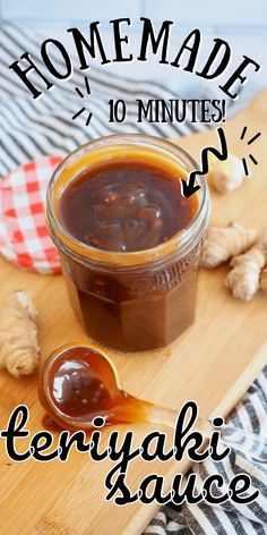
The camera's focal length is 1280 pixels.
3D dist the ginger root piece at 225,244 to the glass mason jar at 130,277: 9.8 centimetres.
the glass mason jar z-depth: 62.6 centimetres.
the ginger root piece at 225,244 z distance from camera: 70.8 centimetres.
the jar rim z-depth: 61.6 centimetres.
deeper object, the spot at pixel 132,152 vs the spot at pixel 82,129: The spot at pixel 82,129.
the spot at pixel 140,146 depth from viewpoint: 67.0 centimetres.
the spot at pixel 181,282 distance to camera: 65.2 centimetres.
